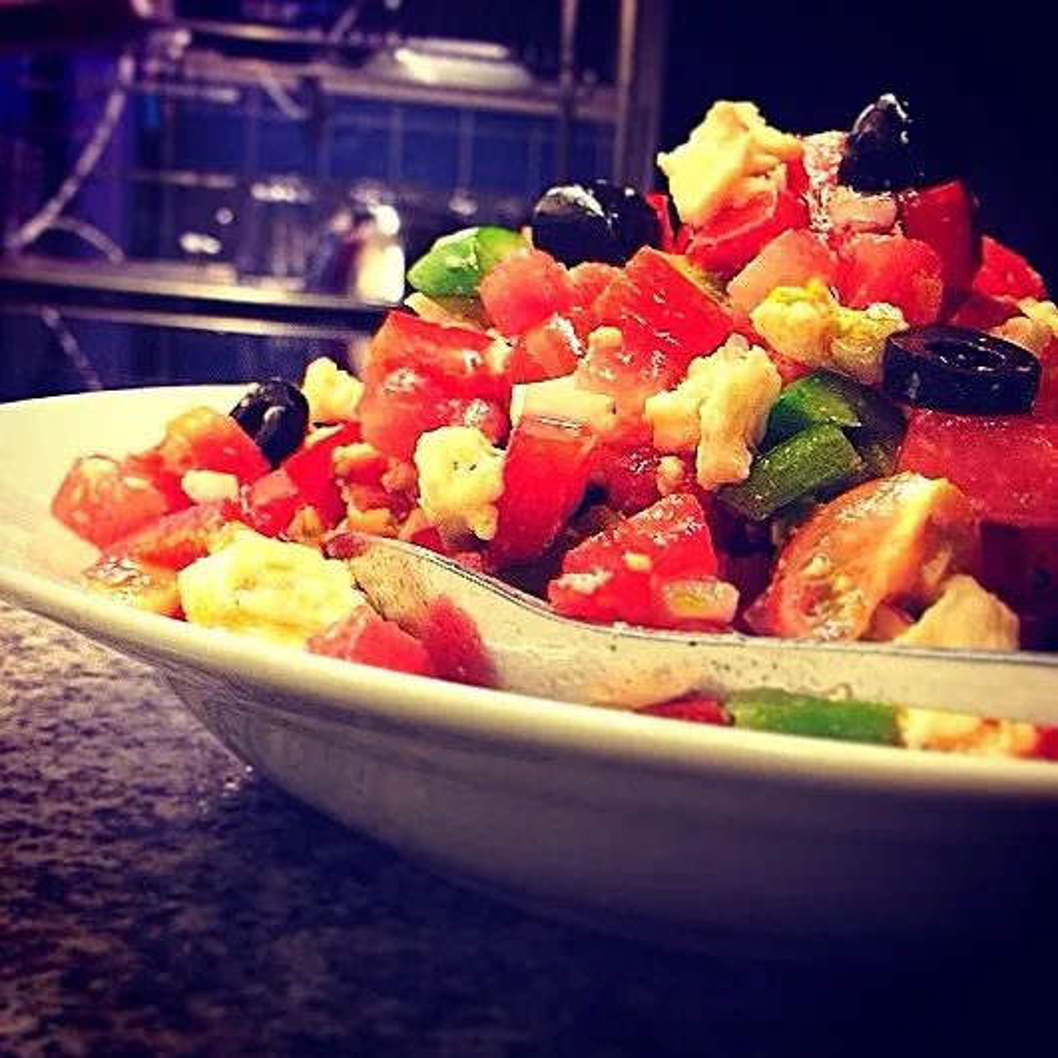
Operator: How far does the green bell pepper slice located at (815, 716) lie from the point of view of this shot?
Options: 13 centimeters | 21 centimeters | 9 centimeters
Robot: 21 centimeters
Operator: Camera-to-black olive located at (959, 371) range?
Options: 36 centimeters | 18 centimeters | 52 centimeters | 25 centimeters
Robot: 25 centimeters
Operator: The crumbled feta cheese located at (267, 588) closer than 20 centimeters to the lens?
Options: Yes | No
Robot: No
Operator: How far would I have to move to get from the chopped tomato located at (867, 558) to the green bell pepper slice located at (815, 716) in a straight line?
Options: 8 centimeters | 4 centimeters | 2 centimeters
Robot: 4 centimeters
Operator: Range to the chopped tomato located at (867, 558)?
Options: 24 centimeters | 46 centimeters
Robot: 24 centimeters
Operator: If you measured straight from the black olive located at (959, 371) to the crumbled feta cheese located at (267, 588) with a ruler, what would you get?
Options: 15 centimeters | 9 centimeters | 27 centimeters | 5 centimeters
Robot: 9 centimeters
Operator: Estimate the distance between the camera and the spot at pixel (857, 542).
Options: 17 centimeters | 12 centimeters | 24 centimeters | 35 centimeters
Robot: 24 centimeters
